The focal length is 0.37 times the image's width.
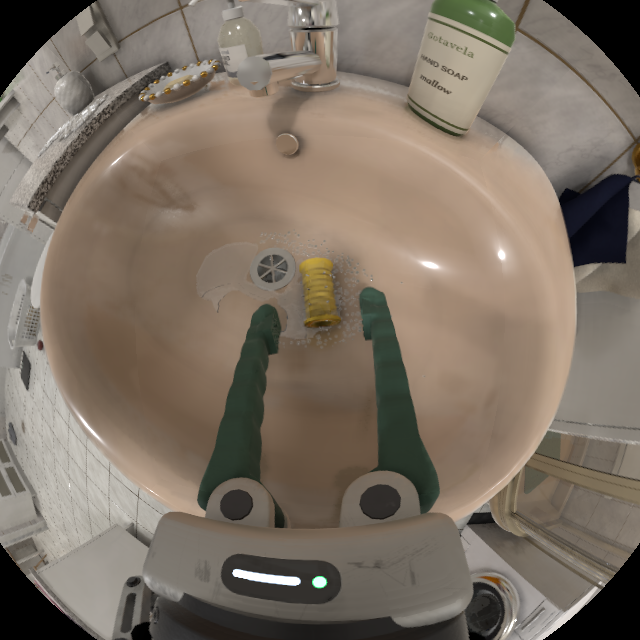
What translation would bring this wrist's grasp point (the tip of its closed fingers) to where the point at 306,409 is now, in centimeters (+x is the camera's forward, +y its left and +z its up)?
(2.0, 1.1, -8.3)

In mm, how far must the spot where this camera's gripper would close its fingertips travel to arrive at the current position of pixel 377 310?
51

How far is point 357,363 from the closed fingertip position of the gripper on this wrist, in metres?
0.07

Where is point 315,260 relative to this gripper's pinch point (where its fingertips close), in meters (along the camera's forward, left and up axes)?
(0.050, 0.004, 0.052)

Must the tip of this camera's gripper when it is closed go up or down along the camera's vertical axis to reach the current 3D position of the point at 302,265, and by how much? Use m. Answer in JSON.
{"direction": "up", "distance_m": 0.048}

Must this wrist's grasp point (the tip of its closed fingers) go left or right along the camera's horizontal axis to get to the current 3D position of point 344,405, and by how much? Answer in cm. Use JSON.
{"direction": "right", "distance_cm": 2.2}

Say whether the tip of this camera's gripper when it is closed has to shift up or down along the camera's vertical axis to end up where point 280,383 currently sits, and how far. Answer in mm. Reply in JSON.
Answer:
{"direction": "down", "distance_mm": 64}

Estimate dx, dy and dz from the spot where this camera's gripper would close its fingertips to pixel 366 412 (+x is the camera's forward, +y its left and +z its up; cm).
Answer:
(1.5, -4.0, -8.5)

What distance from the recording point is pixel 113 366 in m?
0.15

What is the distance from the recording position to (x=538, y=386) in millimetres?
111

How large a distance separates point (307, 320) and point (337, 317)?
28 millimetres

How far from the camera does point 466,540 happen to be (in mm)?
660

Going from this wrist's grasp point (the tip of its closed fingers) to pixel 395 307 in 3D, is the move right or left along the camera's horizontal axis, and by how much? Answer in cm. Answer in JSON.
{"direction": "right", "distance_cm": 7.7}

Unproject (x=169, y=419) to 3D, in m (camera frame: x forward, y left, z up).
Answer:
(0.138, 0.111, -0.074)

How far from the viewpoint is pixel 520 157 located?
14.8 cm

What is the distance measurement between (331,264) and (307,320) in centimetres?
6.5

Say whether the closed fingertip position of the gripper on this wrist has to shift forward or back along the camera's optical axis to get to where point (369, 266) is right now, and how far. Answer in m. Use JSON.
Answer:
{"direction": "forward", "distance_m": 0.074}

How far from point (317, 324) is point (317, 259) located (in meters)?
0.06

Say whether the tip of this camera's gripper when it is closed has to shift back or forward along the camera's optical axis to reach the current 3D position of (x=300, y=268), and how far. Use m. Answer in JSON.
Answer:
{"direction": "forward", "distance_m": 0.061}

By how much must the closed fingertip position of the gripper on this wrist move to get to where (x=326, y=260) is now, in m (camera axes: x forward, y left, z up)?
(0.054, -0.007, 0.053)
